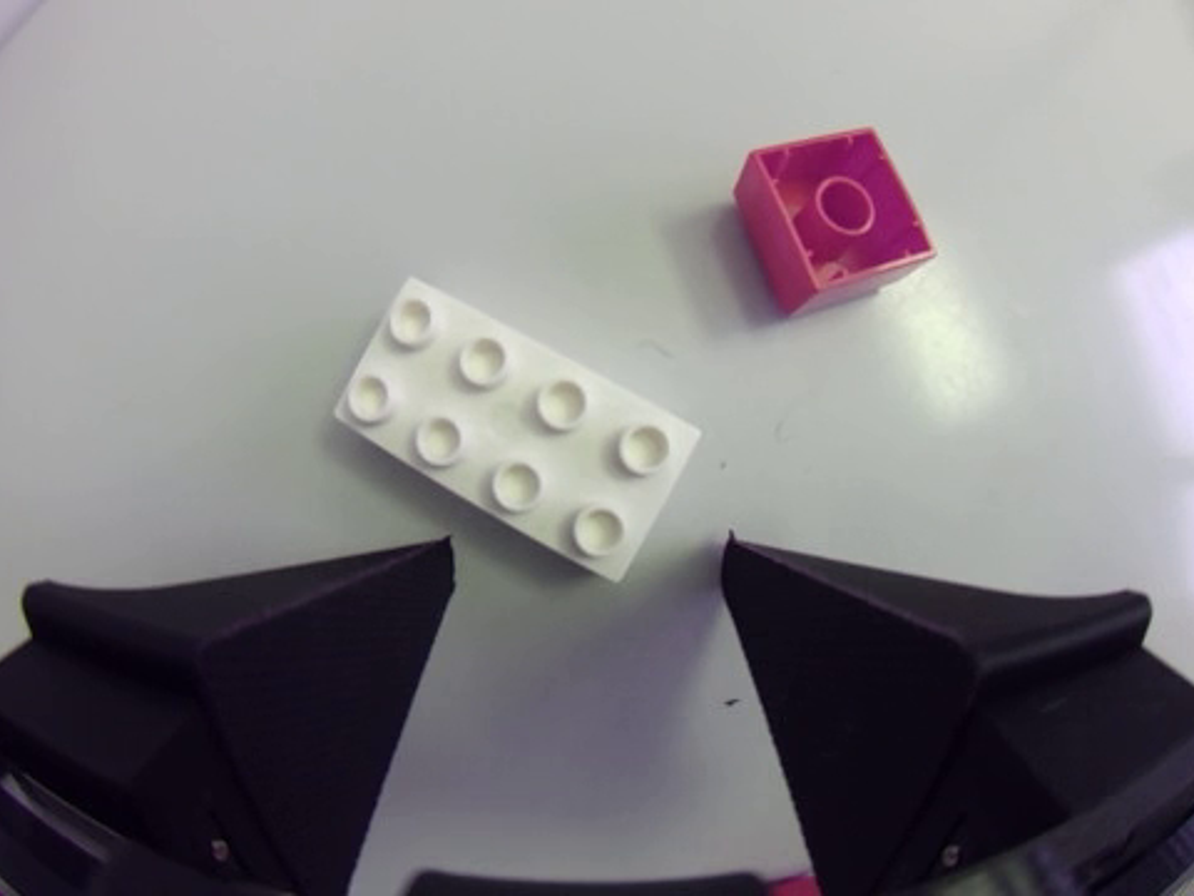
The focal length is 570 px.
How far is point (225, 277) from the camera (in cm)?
12.7
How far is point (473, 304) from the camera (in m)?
0.122
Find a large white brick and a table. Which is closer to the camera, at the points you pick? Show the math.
Large white brick: pixel (518, 429), depth ≈ 10.0 cm
Table: pixel (162, 225), depth ≈ 13.1 cm
Depths: 10.0 < 13.1
Answer: large white brick
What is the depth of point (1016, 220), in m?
0.118
